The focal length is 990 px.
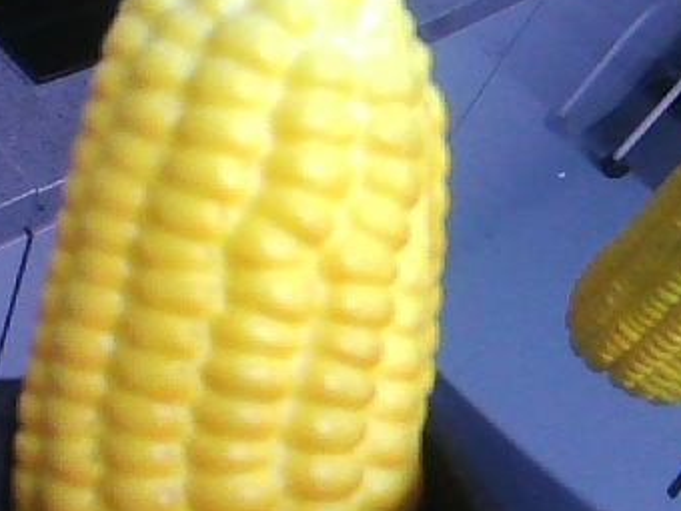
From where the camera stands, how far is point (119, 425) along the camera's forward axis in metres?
0.089

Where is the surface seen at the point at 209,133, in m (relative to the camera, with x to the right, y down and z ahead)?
(-0.011, -0.011, 0.086)

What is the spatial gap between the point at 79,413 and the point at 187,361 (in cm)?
1.2

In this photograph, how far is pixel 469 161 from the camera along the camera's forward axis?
63.29 inches

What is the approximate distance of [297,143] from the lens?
0.287ft

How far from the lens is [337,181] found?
0.293 ft

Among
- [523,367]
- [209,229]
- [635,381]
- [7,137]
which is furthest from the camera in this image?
[523,367]

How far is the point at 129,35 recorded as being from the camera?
0.297ft

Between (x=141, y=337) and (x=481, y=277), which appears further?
(x=481, y=277)

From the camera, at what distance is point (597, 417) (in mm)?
1950

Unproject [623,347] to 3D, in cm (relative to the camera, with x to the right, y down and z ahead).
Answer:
(8.1, 2.6, 30.4)

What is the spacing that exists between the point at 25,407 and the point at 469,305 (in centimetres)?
193.1

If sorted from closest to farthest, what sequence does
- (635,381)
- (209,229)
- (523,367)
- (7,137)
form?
1. (209,229)
2. (635,381)
3. (7,137)
4. (523,367)

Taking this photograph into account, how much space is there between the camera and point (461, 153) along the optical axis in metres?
1.519

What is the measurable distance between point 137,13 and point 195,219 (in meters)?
0.021

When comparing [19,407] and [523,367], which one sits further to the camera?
[523,367]

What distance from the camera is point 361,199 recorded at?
0.300 ft

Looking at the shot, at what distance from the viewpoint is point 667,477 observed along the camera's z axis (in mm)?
1920

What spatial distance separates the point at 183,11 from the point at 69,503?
4.6cm

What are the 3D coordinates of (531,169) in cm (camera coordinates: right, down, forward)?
(37.7, -17.5, 203.2)

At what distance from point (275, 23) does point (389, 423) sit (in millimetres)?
39

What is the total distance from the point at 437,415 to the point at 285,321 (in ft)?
0.077
